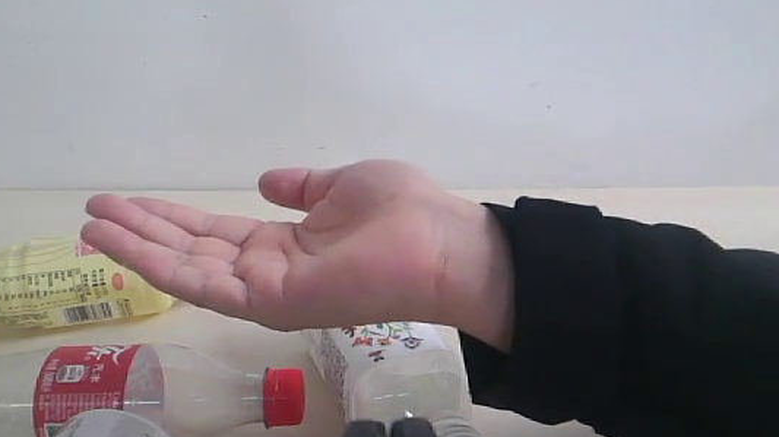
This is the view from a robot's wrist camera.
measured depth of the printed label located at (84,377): 35 cm
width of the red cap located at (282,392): 2 cm
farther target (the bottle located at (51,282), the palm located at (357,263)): the bottle
